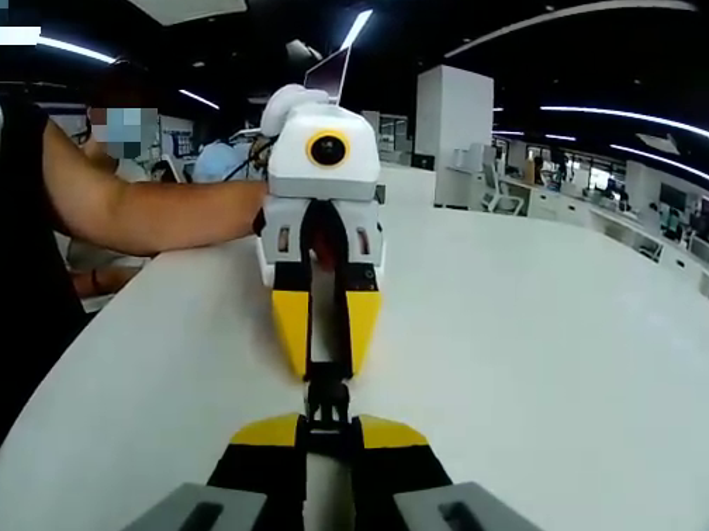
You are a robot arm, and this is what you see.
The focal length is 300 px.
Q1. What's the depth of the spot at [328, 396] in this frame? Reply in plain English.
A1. From the lens, the spot at [328, 396] is about 13.7 cm away.

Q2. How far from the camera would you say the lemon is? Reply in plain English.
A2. I can't tell, because I don't see any lemon.

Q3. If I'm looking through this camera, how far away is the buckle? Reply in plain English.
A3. Seen from the camera, the buckle lies at a depth of 13.7 cm.

